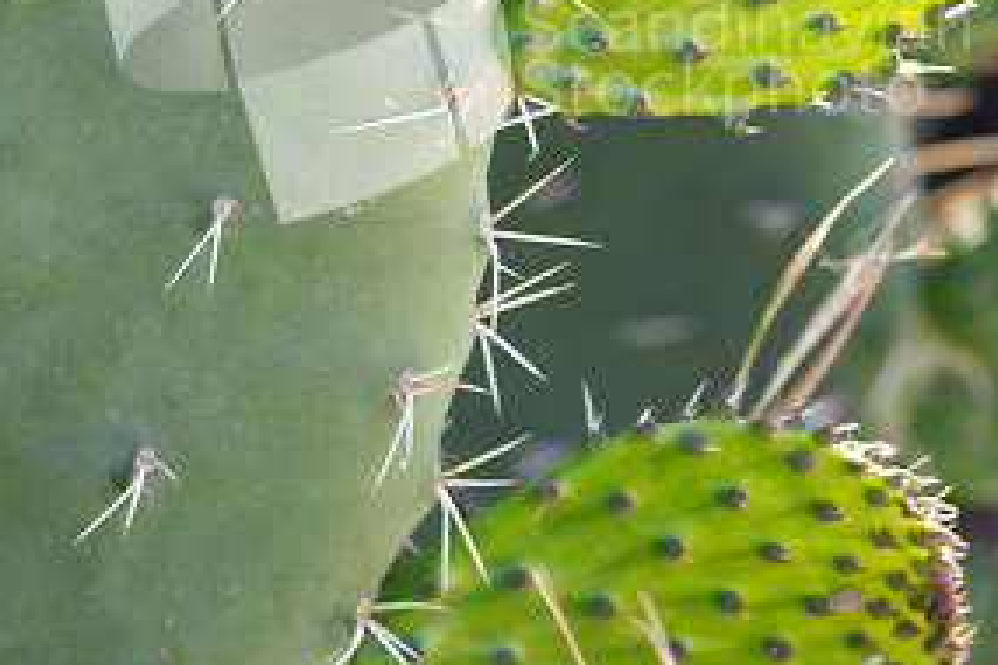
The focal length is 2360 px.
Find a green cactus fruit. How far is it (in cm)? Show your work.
Pixel: (730, 596)
Edge pixels: (358, 652), (961, 582)
Span in the image = √((961 − 358)² + (652 − 582)²) = 607 px
True span ≈ 8.2 cm
Depth = focal length × true span ÷ span in the image = 2360 × 8.2 ÷ 607 = 31.9 cm
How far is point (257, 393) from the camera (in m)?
0.310
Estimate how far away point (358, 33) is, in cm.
31.0
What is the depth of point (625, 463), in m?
0.320
